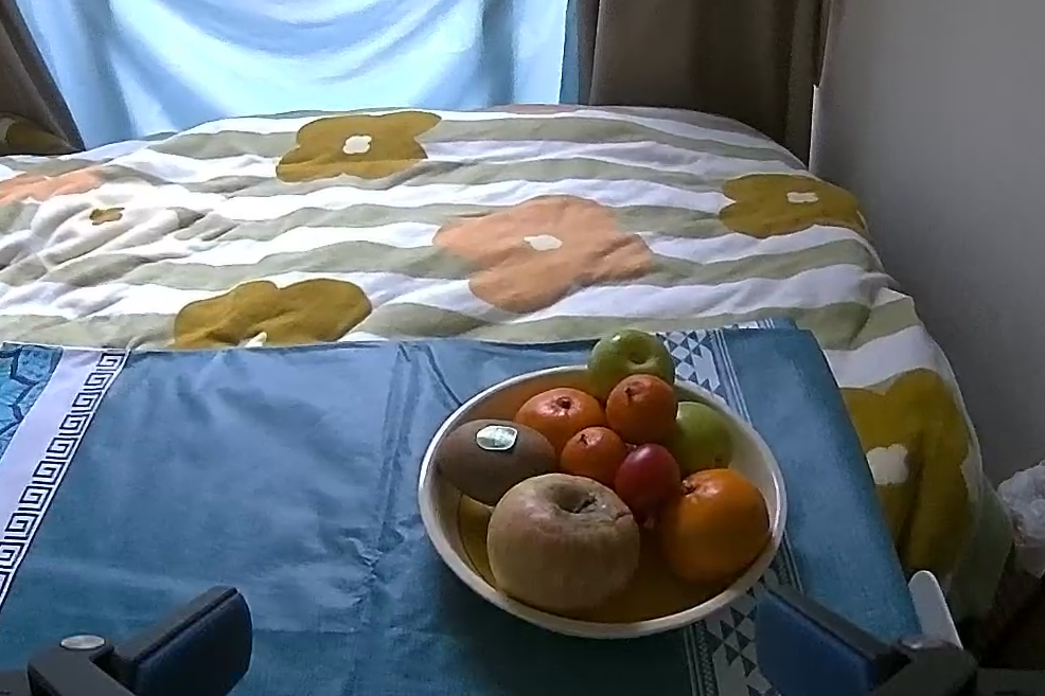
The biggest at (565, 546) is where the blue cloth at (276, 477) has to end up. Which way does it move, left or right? right
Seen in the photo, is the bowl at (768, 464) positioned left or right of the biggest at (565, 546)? right
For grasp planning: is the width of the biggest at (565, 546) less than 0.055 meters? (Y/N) N
